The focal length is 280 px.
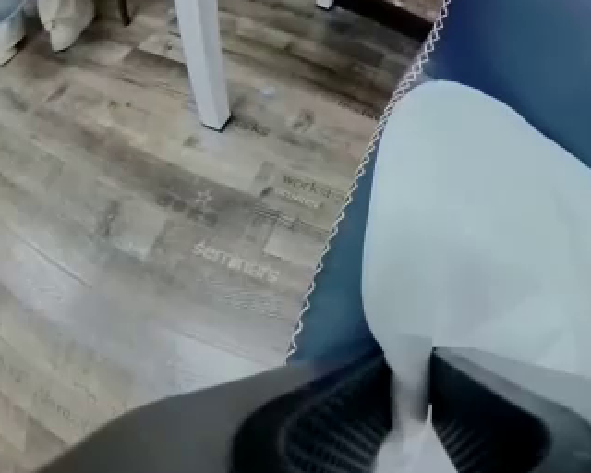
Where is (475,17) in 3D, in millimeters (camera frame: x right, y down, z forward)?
(116, -161, 133)

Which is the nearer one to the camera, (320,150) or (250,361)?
(250,361)

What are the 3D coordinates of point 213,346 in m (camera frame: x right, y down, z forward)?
(-0.158, 0.200, 0.533)

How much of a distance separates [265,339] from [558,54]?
59.1cm

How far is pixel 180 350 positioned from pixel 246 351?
123 millimetres

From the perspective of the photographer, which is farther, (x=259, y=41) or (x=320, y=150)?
(x=259, y=41)

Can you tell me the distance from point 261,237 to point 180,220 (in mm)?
174

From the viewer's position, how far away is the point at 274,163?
0.66 metres

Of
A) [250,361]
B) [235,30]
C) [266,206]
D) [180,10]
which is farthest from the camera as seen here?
[235,30]

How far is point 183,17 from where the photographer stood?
1.322 ft

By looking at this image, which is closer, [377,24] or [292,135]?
[292,135]

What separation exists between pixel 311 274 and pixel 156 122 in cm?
52.8

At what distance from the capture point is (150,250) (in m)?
0.58

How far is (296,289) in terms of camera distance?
56.9 cm

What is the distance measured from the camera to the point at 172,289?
563 millimetres

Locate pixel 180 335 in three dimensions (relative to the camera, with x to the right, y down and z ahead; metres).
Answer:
(-0.221, 0.181, 0.537)

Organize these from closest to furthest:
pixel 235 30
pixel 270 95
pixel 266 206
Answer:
pixel 266 206 < pixel 270 95 < pixel 235 30

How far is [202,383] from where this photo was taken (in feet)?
1.68

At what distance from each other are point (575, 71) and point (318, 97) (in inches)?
27.11

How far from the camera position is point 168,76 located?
2.403 ft

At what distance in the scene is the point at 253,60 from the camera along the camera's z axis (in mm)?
768

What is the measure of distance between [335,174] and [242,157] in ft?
0.72

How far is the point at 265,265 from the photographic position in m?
0.58
